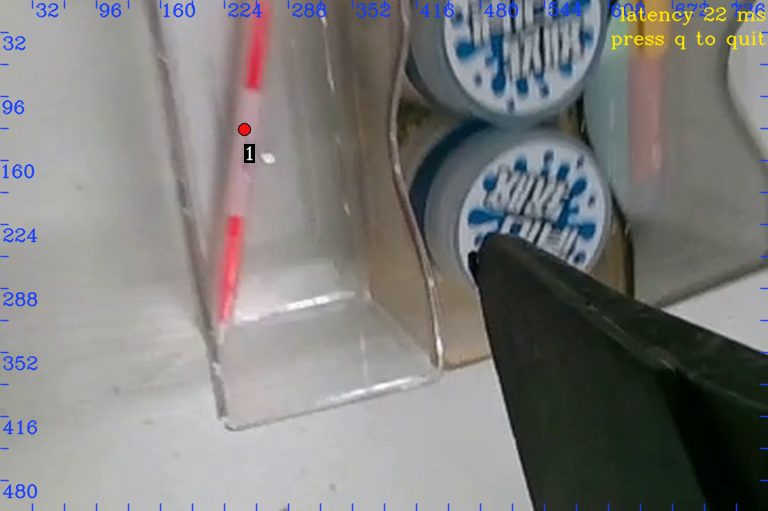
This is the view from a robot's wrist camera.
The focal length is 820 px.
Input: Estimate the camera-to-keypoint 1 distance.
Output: 31.9 cm
